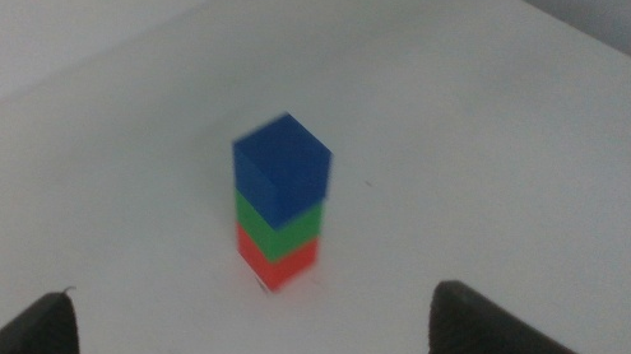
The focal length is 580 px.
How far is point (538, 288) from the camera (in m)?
0.476
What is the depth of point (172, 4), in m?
0.714
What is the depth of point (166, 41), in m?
0.704
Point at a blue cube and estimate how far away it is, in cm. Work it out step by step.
Location: (281, 155)
Edges: (257, 130), (307, 208)
Size in the image = sqrt((307 - 257)^2 + (208 - 130)^2) = 93 px
True size ≈ 6.7 cm
Distance from the camera = focal length * true size / size in the image = 580 * 6.7 / 93 = 41.8 cm
